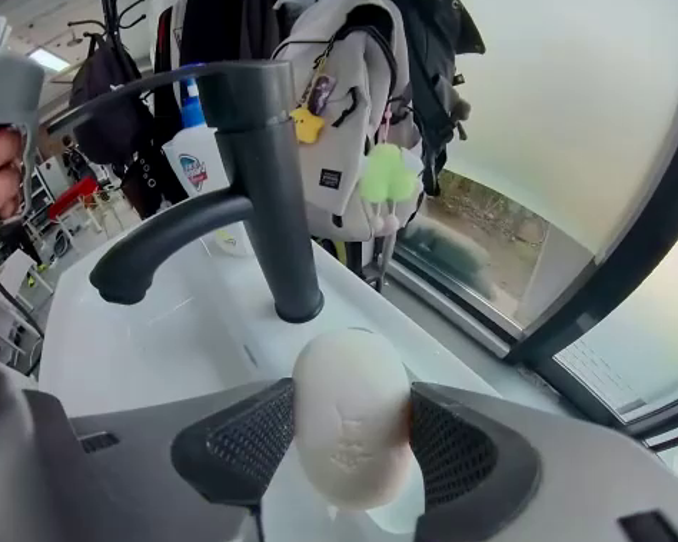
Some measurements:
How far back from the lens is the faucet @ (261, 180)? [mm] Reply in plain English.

The camera sees the faucet @ (261, 180) at a depth of 102 mm.

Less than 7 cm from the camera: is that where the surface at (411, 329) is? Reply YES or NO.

NO

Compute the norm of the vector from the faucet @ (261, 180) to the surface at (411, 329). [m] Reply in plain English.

As the crow flies, the faucet @ (261, 180) to the surface at (411, 329) is 0.150 m.

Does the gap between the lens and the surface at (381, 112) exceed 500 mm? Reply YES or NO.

NO

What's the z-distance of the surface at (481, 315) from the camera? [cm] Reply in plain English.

Looking through the camera, the surface at (481, 315) is about 90.5 cm away.

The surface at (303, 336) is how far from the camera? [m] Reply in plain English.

From where the picture was taken, the surface at (303, 336) is about 0.176 m away.

